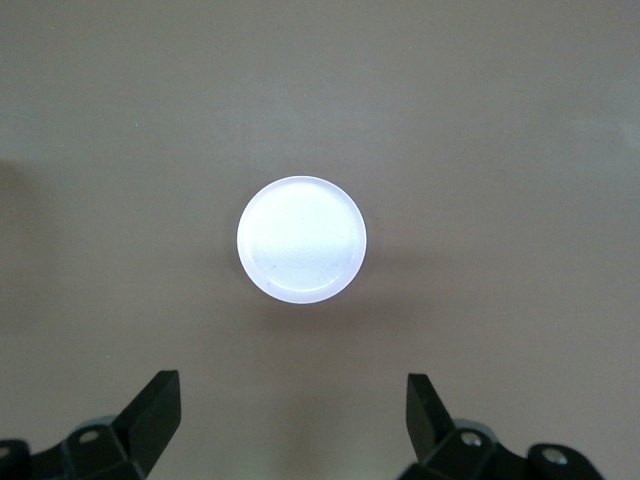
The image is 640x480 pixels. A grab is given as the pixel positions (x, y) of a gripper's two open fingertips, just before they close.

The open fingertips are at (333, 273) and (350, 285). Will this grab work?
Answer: Yes

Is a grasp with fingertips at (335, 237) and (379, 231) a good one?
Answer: Yes

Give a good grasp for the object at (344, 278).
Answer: [[341, 244], [374, 243]]

